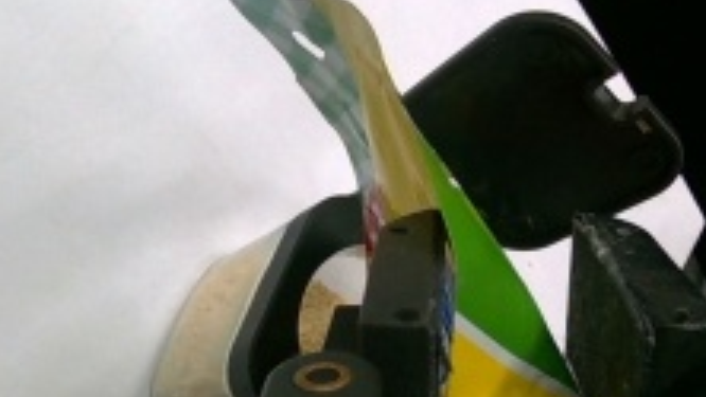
> does the spot at pixel (558,306) exceed 35 inches in distance from the camera
1) No
2) Yes
1)
> does the spot at pixel (698,312) exceed 1 inch in distance from the camera
1) No
2) Yes
2)
> does the spot at pixel (201,214) exceed 8 inches in distance from the camera
1) Yes
2) No
1)
> does the spot at pixel (574,192) exceed 4 inches in distance from the camera
1) Yes
2) No
1)
> does the spot at pixel (551,227) exceed 5 inches in distance from the camera
1) No
2) Yes
2)
> does the spot at pixel (208,354) exceed 4 inches in distance from the camera
1) No
2) Yes
2)
